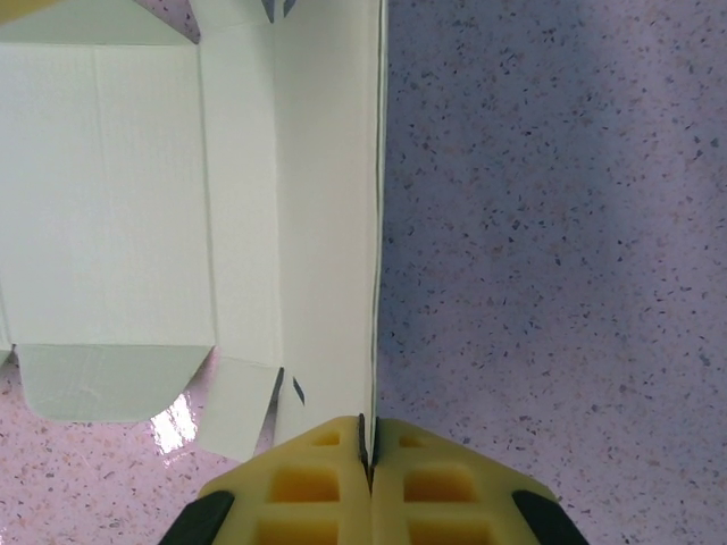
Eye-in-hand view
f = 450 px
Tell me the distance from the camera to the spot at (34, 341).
211 mm

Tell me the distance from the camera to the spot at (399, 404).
224 mm

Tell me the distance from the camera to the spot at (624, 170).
217 mm

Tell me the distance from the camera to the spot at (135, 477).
224 mm

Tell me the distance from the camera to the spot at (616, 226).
219 mm

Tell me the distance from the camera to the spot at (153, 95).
198 mm

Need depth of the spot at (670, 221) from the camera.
219 mm

